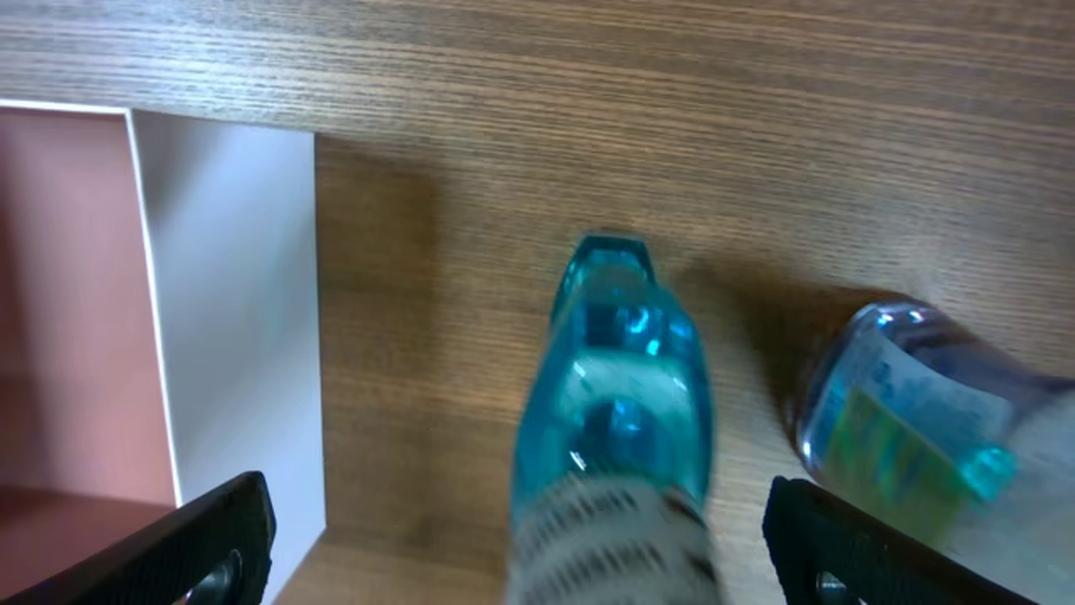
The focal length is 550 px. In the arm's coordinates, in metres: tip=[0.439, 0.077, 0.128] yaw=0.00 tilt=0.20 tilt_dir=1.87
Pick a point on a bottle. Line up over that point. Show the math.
Bottle: pixel (620, 404)
Going straight down, the gripper lands at: (531, 501)
Offset right in the image ≈ 0.015 m
Offset up in the image ≈ 0.018 m
Image right, in the arm's axes = (cos(yaw), sin(yaw)) = (cos(0.00), sin(0.00)) = (1.000, 0.000)
Image up, in the arm's axes = (-sin(yaw), cos(yaw)) = (0.000, 1.000)
Move = offset right * image right + offset up * image up = 0.015 * (1.000, 0.000) + 0.018 * (0.000, 1.000) = (0.015, 0.018) m
Goal = tip + move = (0.439, 0.077) + (0.015, 0.018) = (0.454, 0.095) m
Distance to move = sqrt(0.015^2 + 0.018^2) = 0.023 m
Lined up before moving (within 0.02 m)? 0.023 >= 0.02, so no
